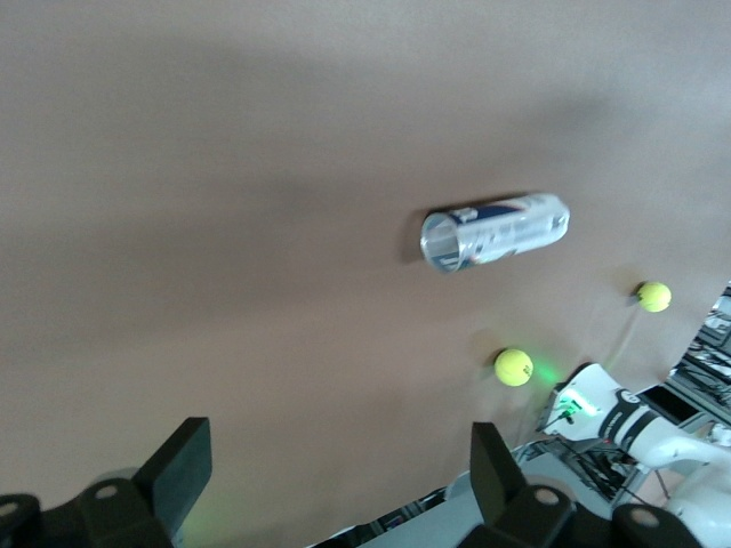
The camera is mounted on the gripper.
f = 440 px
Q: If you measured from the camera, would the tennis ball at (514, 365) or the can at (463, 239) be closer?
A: the can
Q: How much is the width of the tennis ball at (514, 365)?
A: 6.7 cm
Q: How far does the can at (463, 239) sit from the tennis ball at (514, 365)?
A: 36.5 cm
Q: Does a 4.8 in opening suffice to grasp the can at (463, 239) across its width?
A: yep
